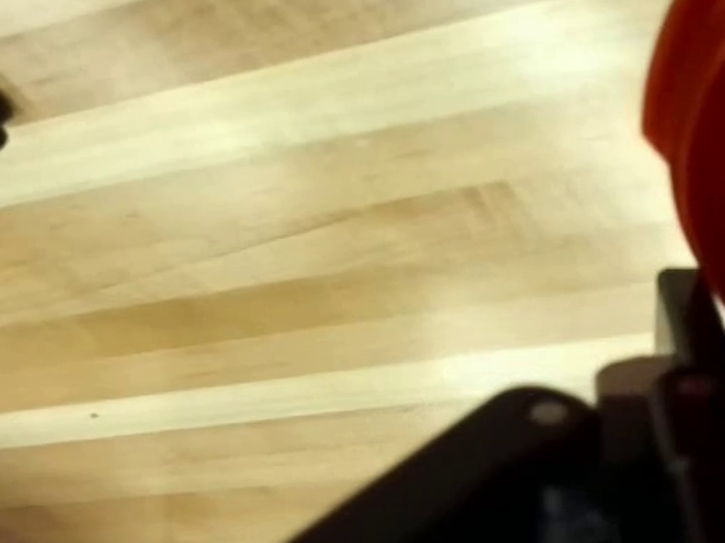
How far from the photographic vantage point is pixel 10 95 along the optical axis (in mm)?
278

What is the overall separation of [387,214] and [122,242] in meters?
0.085

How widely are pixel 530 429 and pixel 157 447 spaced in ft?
1.129

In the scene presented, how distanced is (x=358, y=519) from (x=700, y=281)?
0.246 feet

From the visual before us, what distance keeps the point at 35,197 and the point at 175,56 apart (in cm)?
8.1

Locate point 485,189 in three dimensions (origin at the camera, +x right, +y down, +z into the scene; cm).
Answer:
(3.2, -2.2, 26.9)

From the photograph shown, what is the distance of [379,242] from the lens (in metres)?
0.297

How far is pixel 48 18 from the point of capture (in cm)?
25.3

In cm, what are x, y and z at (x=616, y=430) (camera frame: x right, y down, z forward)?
(3.1, 1.9, 12.1)

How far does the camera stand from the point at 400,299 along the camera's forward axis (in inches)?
12.58

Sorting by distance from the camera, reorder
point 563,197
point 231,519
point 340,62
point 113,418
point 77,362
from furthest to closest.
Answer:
1. point 231,519
2. point 113,418
3. point 77,362
4. point 563,197
5. point 340,62

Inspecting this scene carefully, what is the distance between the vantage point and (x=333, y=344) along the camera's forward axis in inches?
13.73

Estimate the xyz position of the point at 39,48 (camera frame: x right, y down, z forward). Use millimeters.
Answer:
(-75, -54, 262)

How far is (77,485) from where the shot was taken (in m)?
0.487

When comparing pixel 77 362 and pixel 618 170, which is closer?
pixel 618 170

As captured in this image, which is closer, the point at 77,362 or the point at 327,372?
the point at 327,372

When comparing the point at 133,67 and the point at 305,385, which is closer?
the point at 133,67

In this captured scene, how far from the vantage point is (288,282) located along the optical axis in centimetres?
32.3

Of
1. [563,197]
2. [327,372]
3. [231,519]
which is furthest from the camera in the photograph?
[231,519]

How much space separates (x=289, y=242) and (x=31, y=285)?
9.5 cm

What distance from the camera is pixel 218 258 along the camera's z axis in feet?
1.050

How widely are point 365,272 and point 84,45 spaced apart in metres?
0.100

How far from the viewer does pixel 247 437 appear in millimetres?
418
